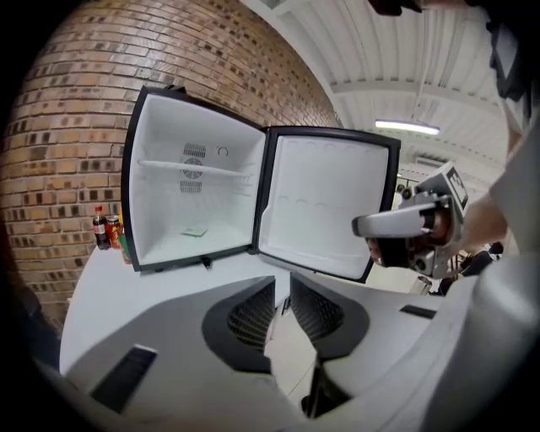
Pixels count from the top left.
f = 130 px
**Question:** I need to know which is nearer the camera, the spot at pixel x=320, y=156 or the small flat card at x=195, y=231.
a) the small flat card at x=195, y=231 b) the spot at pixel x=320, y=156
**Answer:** b

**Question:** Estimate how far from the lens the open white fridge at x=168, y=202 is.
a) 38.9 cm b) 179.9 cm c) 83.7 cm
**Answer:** a

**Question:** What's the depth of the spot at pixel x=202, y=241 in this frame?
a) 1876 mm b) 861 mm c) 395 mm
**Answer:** c

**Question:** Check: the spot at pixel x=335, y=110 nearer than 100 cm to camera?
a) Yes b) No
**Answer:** b

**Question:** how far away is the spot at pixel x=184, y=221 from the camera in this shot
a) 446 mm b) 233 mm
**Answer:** a

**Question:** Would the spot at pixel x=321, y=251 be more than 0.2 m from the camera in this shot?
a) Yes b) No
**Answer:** a

